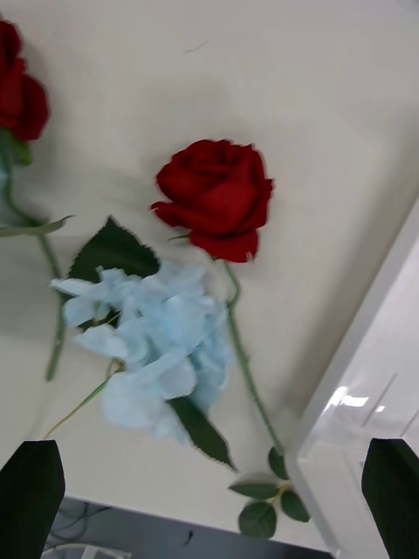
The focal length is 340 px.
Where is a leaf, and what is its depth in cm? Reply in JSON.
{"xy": [262, 521], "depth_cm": 41.5}
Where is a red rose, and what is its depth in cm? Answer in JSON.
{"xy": [223, 198], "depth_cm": 21.9}
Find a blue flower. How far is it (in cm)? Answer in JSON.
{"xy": [169, 333], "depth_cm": 24.8}
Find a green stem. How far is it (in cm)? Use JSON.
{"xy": [236, 336], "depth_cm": 32.7}
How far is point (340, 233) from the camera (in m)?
0.29
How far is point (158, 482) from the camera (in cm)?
40.0
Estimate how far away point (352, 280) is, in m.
0.30
